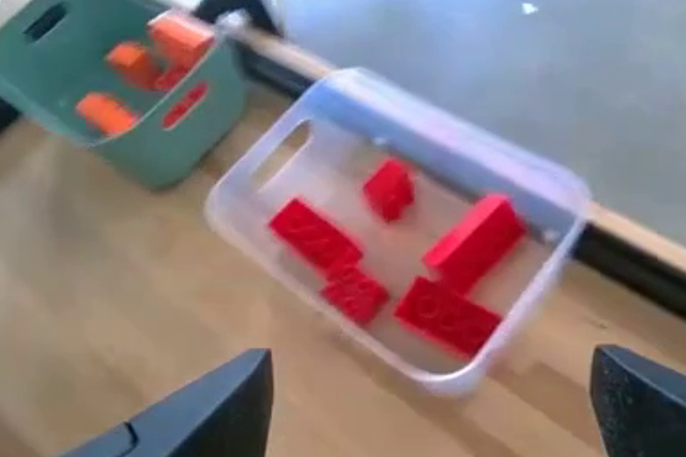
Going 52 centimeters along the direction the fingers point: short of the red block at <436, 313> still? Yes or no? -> no
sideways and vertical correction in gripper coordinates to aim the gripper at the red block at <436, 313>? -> 2.2 centimeters to the right / 9.1 centimeters down
